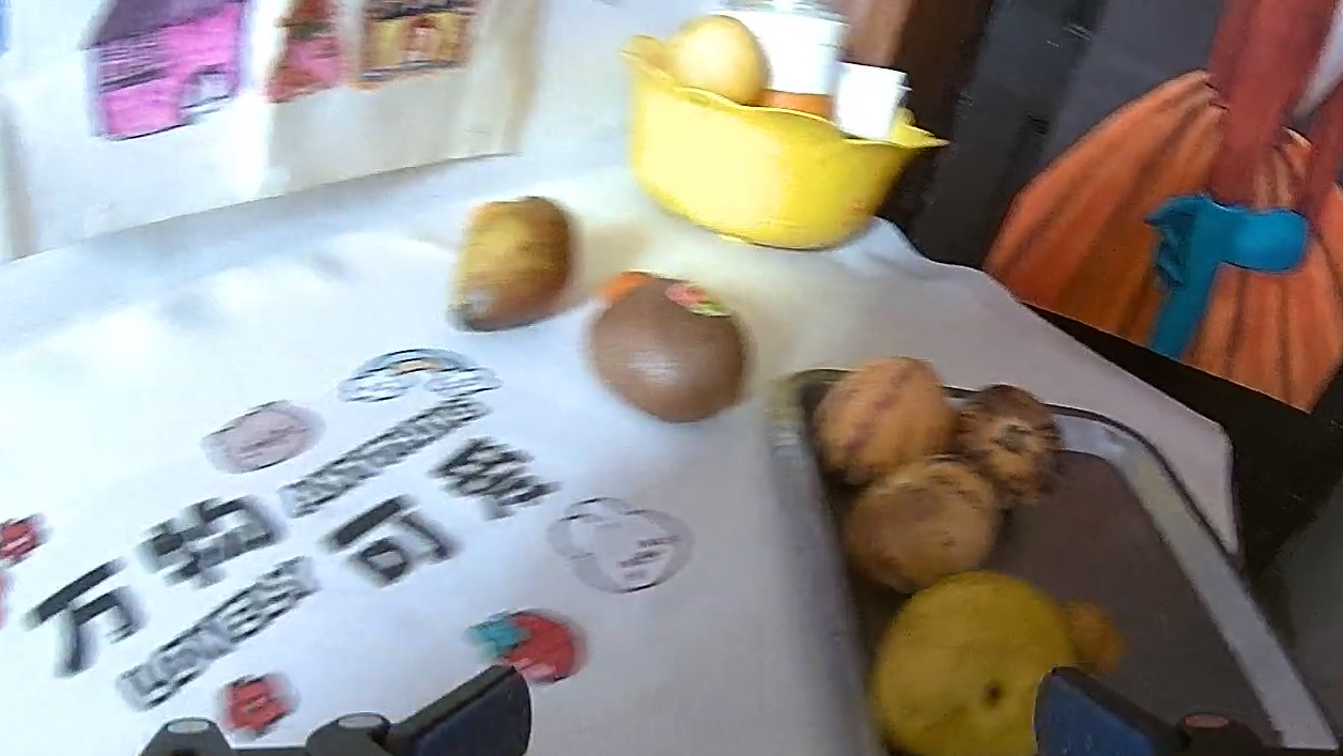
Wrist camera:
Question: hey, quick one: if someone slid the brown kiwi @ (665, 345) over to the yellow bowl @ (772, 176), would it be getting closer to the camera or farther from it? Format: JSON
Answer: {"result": "farther"}

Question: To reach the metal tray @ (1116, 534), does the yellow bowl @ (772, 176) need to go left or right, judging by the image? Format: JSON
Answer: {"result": "right"}

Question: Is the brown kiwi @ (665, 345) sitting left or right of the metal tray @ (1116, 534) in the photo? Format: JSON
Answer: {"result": "left"}

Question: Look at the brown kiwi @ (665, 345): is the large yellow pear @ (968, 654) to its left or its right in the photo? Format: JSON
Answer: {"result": "right"}

